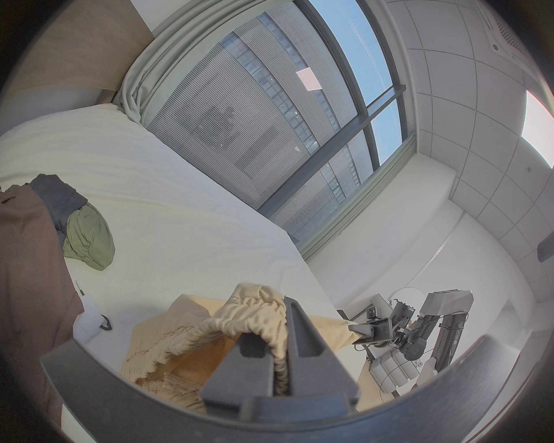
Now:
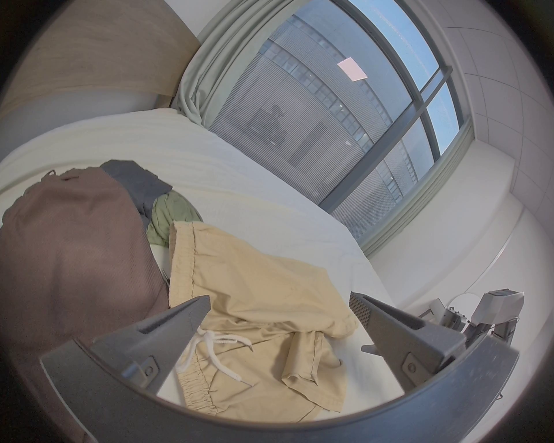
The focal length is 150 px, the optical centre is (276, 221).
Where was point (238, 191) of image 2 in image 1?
[158, 200]
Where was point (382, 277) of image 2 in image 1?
[323, 277]
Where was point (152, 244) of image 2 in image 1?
[68, 258]
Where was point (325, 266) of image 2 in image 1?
[247, 273]
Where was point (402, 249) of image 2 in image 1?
[341, 251]
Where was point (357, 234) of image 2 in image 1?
[297, 237]
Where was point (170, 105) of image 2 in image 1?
[112, 100]
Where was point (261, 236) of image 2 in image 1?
[174, 246]
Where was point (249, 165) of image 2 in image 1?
[182, 169]
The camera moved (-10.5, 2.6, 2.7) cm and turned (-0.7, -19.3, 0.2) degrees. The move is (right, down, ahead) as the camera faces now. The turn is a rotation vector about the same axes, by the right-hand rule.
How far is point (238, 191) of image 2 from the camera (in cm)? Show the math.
In image 1: (158, 200)
Lens distortion: too large to triangulate
Depth by eye ≈ 51.1 cm
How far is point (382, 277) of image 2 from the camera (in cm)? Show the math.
In image 1: (323, 277)
Lens distortion: too large to triangulate
Depth by eye ≈ 169.1 cm
